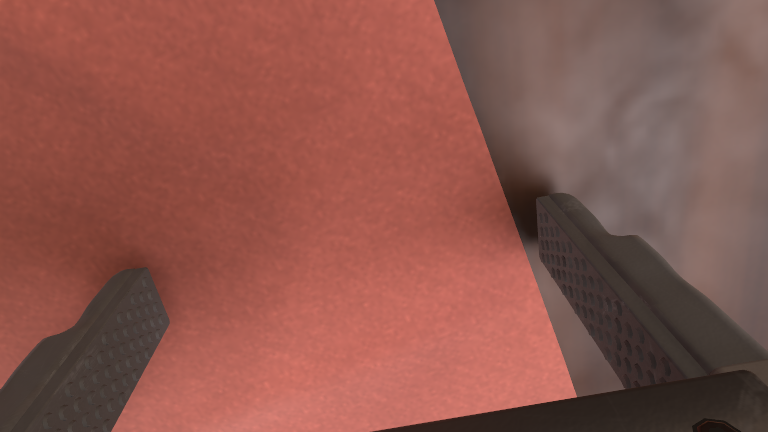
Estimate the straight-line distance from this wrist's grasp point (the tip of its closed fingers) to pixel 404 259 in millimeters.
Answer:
18

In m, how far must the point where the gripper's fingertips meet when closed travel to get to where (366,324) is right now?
0.026

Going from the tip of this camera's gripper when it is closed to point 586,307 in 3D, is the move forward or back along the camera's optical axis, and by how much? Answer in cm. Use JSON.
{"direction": "back", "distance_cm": 3.2}

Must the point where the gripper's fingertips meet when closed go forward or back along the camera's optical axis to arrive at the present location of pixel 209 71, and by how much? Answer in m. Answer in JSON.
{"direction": "back", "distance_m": 0.019}

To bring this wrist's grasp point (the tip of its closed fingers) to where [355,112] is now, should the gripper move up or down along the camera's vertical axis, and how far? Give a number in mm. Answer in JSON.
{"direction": "up", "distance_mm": 41}

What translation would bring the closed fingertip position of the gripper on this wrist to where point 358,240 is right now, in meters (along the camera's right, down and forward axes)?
(0.003, -0.006, 0.002)

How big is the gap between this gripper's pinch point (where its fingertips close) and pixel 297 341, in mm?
35

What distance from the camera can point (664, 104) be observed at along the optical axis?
0.143 m

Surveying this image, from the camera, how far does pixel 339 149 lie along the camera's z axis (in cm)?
14.3

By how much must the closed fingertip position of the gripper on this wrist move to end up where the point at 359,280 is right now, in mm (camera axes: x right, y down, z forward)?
(3, 6, 8)

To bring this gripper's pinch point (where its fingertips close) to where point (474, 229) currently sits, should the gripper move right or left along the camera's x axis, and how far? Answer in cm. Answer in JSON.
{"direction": "right", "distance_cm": 3.7}

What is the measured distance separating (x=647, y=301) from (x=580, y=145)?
0.062 m

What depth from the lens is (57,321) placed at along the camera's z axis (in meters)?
0.160

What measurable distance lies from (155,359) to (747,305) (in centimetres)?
19.3

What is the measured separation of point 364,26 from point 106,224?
9.0 centimetres

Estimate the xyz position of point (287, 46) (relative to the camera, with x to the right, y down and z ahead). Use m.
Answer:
(-0.024, -0.042, 0.131)

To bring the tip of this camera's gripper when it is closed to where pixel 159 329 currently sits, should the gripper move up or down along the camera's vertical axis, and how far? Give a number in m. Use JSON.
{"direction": "down", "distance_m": 0.019}

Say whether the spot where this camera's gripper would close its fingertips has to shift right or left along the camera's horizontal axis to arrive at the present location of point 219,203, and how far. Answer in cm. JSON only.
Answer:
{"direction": "left", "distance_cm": 3.5}

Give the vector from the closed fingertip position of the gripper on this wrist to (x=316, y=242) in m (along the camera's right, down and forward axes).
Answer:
(-0.009, -0.005, 0.002)

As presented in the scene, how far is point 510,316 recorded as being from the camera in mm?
168
